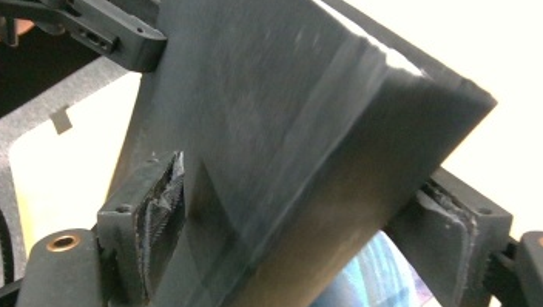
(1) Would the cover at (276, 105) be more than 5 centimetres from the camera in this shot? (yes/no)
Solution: yes
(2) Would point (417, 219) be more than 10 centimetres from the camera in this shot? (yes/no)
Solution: no
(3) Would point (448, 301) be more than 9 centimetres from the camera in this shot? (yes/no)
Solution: no
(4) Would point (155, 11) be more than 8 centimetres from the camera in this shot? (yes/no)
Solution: yes
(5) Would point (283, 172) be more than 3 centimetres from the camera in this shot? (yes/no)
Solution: yes
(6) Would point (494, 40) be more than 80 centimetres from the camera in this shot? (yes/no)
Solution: no
